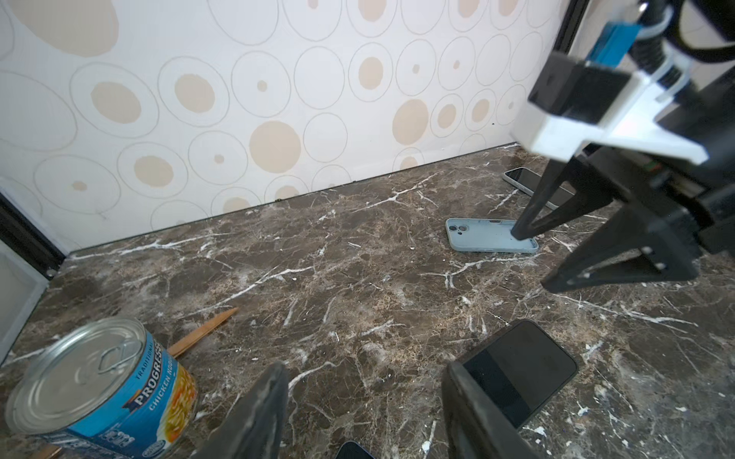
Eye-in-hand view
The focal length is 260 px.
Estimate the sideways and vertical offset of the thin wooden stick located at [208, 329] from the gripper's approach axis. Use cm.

It's 20.7 cm left and 18.0 cm down.

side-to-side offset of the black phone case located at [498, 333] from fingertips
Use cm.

Roughly 18.3 cm right.

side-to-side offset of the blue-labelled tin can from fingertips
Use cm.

Roughly 19.1 cm left.

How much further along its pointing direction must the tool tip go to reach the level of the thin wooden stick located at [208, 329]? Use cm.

The thin wooden stick located at [208, 329]: 19.5 cm.

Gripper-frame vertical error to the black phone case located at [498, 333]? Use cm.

It's 18.3 cm down in the gripper's frame.

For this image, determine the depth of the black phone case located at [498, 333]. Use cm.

Looks like 34.3 cm.

